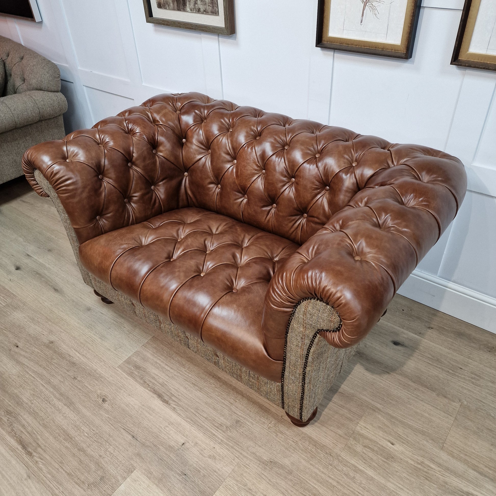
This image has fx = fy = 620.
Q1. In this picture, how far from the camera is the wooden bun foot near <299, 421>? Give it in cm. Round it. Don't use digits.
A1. one hundred ninety-eight centimetres

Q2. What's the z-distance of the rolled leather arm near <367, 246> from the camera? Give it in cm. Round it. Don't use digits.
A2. one hundred sixty-one centimetres

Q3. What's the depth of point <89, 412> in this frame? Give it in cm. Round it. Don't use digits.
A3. two hundred seven centimetres

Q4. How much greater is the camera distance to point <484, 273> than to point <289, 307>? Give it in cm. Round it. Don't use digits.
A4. sixty-one centimetres

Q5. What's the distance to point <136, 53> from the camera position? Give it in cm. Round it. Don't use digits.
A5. two hundred eighty-six centimetres

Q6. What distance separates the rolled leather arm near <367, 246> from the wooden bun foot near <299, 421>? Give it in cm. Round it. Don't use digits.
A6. sixty-eight centimetres

